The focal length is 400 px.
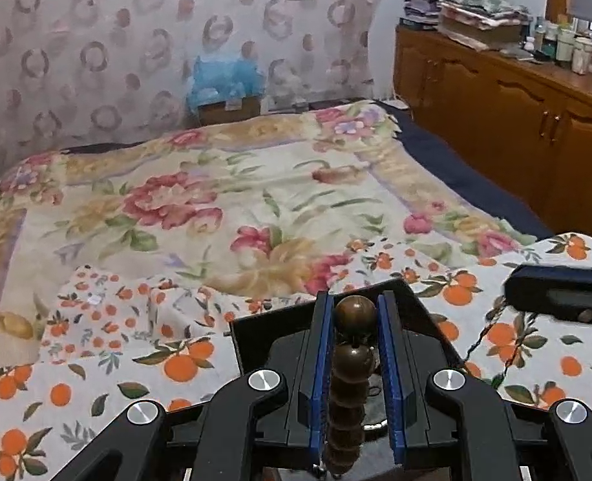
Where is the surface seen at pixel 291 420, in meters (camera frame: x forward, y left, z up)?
(0.075, 0.002, -0.037)

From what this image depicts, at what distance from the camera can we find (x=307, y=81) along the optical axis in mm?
1970

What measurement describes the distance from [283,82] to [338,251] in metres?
1.425

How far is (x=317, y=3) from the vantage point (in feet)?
5.731

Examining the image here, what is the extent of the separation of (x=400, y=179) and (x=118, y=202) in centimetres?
77.9

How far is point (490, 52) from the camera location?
4.596 feet

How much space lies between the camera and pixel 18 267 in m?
0.754

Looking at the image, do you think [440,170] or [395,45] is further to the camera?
[395,45]

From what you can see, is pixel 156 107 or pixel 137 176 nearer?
pixel 137 176

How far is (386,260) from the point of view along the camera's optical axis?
76.1cm

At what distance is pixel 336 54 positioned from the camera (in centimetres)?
191.4

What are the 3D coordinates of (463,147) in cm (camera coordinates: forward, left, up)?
(172.8, -79.0, 43.9)

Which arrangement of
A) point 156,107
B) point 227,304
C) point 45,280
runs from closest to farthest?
point 227,304 < point 45,280 < point 156,107

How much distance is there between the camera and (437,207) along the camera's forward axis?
36.63 inches

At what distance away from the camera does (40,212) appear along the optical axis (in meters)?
0.948

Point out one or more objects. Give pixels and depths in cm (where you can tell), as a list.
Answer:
- brown wooden bead bracelet (351, 386)
- chain (479, 339)
- black jewelry box (260, 334): 26.8 cm
- floral quilt (228, 205): 97.8 cm

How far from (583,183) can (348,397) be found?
1.420 m

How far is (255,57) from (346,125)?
0.843 metres
